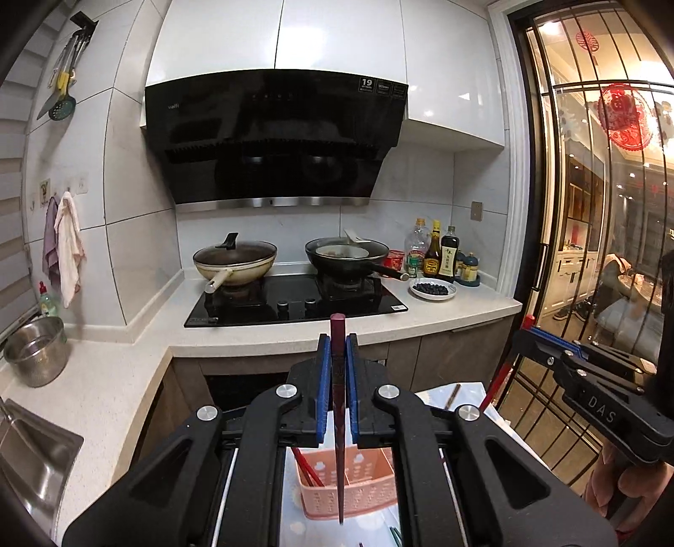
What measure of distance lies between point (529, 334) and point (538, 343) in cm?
1.1

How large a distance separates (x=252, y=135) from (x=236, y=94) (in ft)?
0.511

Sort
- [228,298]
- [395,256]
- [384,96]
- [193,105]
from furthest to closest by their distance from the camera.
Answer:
1. [395,256]
2. [228,298]
3. [384,96]
4. [193,105]

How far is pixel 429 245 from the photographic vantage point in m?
1.213

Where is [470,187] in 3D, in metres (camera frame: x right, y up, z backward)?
(0.694, 0.448, -1.175)

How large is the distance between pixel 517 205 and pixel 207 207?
1.332 meters

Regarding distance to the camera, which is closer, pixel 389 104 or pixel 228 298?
pixel 389 104

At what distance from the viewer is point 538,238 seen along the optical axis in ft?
2.847

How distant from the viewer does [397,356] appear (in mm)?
821

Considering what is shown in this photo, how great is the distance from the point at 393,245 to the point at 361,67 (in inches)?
35.07

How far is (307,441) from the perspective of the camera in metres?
0.063

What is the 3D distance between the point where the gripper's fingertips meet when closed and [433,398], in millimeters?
544

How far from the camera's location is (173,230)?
3.282 feet

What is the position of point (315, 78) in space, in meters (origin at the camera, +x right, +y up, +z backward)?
(-0.070, 0.608, -0.640)

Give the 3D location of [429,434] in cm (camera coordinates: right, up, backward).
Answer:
(2.4, -4.2, -5.5)

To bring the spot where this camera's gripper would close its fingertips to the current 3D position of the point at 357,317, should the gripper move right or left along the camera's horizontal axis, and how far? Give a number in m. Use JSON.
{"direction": "right", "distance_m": 0.063}

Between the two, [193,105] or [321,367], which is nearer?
[321,367]

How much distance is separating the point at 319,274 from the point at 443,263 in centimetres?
56.4

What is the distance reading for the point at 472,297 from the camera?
3.246 ft

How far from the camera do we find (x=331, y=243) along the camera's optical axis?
103.3cm

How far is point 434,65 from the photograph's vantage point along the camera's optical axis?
706 mm

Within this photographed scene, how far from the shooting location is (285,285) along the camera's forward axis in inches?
42.08

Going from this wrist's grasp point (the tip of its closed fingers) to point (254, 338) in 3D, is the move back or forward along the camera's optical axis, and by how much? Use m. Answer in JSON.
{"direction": "forward", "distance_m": 0.557}

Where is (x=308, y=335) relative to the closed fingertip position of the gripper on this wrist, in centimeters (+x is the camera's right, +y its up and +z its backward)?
(-8.2, -14.2, -59.4)

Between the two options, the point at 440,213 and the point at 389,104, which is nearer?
the point at 389,104

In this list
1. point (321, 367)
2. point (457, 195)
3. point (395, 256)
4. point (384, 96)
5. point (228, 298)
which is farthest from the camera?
point (457, 195)

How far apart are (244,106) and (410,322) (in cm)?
87.1
